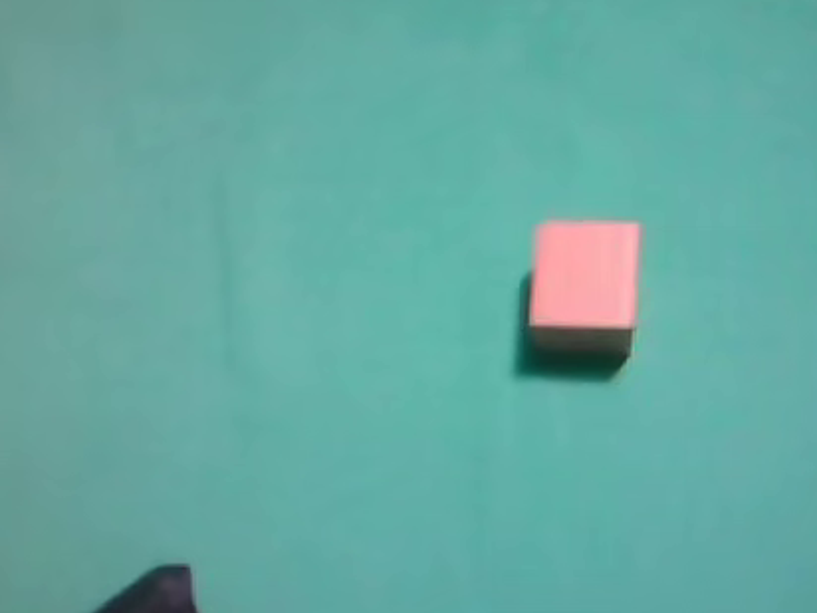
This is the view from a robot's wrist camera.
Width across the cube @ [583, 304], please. Something like 1.2 inches.
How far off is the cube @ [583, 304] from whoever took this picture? Looks like 11.0 inches.
